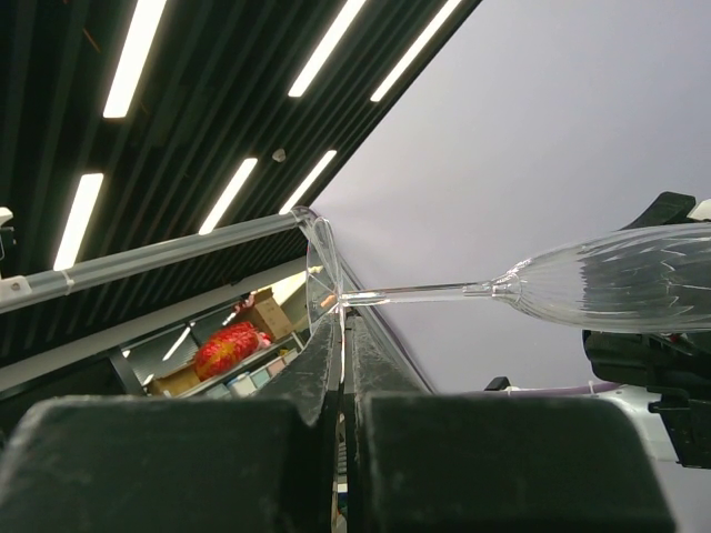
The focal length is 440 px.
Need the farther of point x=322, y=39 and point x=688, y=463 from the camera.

point x=322, y=39

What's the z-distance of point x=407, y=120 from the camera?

3 feet

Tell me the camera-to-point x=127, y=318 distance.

12 feet

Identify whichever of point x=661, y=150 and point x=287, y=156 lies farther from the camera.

point x=287, y=156

